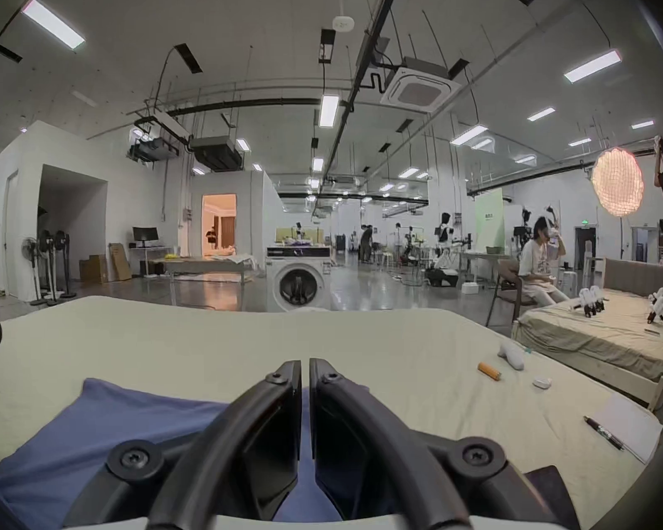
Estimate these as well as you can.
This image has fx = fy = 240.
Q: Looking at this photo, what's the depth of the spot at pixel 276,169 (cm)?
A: 860
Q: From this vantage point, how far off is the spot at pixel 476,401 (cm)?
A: 38
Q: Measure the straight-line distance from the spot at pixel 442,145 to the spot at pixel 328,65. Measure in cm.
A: 423
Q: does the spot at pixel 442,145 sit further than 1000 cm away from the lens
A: No.
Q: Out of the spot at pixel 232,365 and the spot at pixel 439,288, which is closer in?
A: spot at pixel 232,365
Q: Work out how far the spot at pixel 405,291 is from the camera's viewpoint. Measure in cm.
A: 428
